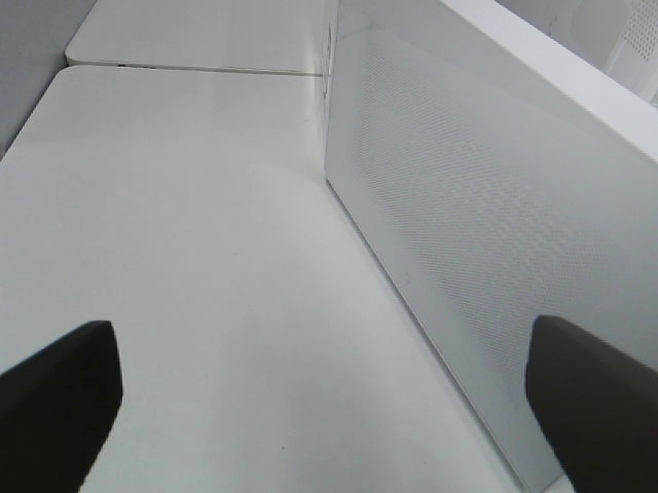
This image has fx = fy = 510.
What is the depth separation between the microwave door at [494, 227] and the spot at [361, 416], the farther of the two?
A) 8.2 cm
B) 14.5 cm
A)
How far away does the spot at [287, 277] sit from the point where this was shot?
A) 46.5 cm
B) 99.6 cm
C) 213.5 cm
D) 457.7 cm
A)
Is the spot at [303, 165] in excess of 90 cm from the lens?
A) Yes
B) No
B)
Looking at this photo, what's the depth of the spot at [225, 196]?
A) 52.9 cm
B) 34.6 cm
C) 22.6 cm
A)
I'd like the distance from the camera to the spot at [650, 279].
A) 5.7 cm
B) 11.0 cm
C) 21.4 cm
C)
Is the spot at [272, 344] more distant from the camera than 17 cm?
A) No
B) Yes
B)
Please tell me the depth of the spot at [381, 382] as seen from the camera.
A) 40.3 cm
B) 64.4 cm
A)
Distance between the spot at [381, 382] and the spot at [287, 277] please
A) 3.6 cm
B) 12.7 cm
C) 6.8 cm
B)
